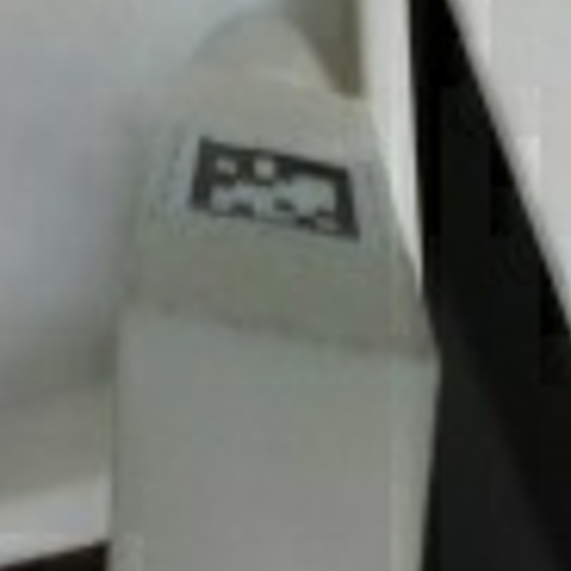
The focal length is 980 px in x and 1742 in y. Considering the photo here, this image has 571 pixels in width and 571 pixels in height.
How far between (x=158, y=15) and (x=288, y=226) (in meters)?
0.081

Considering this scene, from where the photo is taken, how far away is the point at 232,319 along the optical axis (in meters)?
0.080

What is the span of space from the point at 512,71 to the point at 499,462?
0.060 metres

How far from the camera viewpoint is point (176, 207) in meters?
0.098

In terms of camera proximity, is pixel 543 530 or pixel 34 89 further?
pixel 543 530

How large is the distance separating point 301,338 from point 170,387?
0.036 feet

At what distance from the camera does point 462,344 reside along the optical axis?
19.1 cm

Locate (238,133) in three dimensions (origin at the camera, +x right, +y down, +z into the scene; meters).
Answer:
(-0.006, -0.010, 0.119)

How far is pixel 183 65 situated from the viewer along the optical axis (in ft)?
0.576

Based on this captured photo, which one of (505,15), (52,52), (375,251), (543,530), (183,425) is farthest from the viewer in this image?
(543,530)

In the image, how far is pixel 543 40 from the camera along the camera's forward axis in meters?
0.150

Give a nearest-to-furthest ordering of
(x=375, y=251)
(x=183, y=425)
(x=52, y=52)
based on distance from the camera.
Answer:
(x=183, y=425), (x=375, y=251), (x=52, y=52)

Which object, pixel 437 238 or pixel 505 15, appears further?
pixel 437 238

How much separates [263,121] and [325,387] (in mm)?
47

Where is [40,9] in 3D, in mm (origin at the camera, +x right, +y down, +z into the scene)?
(-43, -27, 173)

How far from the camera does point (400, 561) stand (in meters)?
0.086

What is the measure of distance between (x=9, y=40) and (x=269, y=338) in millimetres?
109

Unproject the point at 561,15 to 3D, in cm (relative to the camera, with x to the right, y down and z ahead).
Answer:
(4.2, -2.3, 14.9)

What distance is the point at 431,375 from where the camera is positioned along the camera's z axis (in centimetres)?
8.4

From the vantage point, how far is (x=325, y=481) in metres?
0.083

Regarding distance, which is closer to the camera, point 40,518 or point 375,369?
point 375,369

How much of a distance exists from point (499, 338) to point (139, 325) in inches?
4.93

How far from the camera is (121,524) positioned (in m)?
0.081
